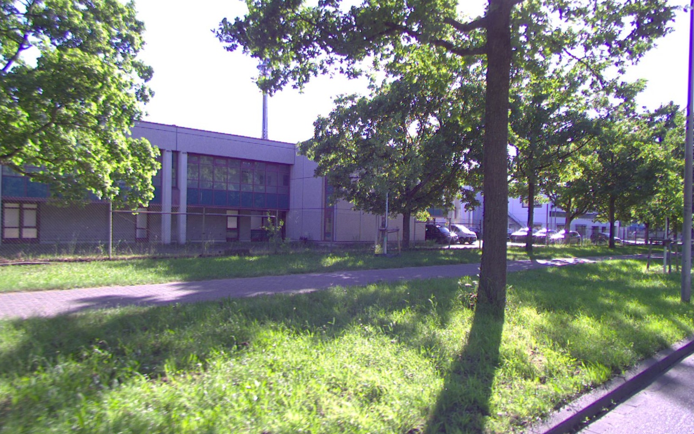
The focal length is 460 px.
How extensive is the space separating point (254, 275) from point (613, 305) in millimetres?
7231

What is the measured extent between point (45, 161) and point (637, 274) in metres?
17.5

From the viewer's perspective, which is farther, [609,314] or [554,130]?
[554,130]

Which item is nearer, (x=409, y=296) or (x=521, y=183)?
(x=409, y=296)

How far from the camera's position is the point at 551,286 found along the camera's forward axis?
1066 cm

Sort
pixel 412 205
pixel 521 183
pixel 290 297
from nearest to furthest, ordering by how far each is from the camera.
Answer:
pixel 290 297, pixel 412 205, pixel 521 183

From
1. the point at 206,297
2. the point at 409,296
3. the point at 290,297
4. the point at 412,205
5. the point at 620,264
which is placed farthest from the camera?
the point at 412,205

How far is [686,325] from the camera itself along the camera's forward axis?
7061 mm

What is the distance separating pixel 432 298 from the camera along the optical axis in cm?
758

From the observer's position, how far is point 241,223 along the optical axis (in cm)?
3767

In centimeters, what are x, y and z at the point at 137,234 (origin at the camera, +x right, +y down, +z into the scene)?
(-1521, 122, 3225)

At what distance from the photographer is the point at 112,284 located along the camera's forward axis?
8.46 m

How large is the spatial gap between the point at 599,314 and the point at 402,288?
3.33 meters

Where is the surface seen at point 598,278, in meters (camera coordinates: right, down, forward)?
(6.75, 1.60, 12.88)

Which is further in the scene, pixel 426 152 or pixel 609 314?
pixel 426 152

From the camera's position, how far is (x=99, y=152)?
465 inches

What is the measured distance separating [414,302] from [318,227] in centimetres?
2753

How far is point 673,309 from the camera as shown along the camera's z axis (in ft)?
26.7

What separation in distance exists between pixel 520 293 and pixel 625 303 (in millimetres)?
1740

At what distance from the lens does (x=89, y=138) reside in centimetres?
1181

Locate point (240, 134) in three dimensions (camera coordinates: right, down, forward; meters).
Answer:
(-8.09, -5.99, 34.46)

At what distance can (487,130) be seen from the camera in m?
7.97

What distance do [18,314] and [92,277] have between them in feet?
11.8
